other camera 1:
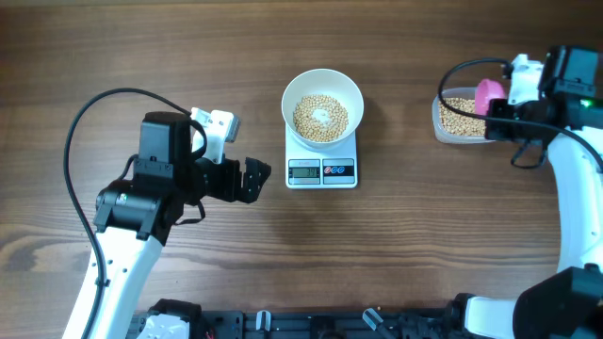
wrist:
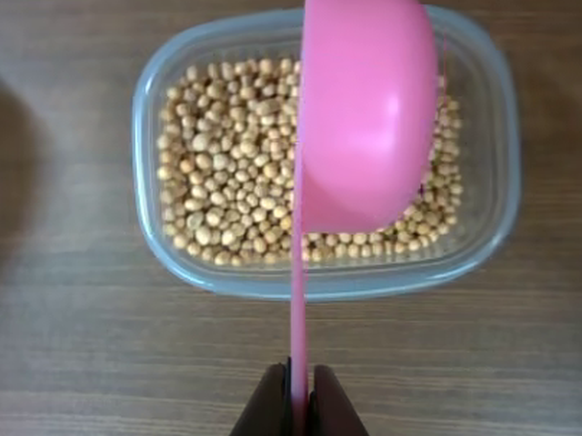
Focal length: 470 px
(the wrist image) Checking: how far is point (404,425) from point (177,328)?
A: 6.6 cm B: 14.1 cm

B

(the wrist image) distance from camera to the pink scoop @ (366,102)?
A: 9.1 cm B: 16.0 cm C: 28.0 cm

A

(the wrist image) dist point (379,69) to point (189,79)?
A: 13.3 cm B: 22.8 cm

A

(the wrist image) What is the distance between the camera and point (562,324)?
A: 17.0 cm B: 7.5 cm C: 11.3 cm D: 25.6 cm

D

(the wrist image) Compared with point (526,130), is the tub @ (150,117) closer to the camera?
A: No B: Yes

B

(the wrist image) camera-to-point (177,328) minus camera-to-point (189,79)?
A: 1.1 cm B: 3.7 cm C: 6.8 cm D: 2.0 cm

C

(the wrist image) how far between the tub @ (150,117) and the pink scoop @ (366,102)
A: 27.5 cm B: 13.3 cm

B

